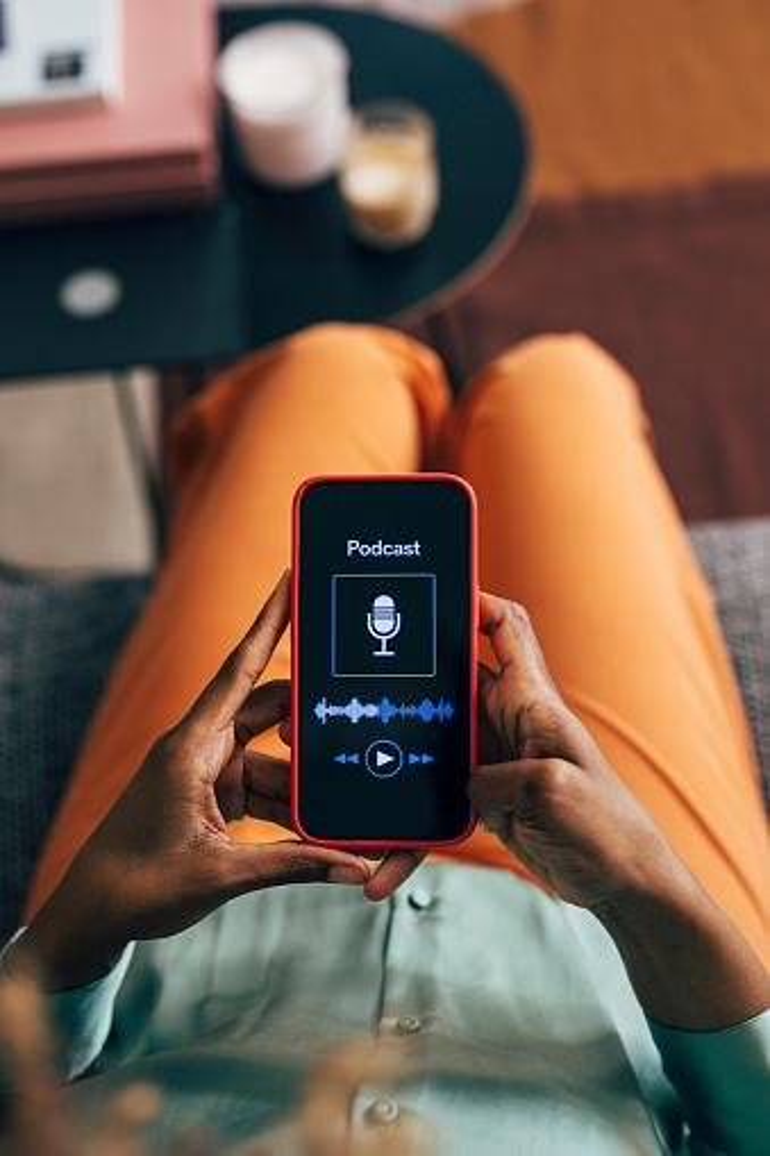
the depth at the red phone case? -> Somewhere near 640mm.
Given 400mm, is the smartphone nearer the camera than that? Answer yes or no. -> no
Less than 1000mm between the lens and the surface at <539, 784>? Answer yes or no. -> yes
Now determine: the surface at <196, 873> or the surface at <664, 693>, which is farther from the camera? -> The surface at <664, 693> is farther.
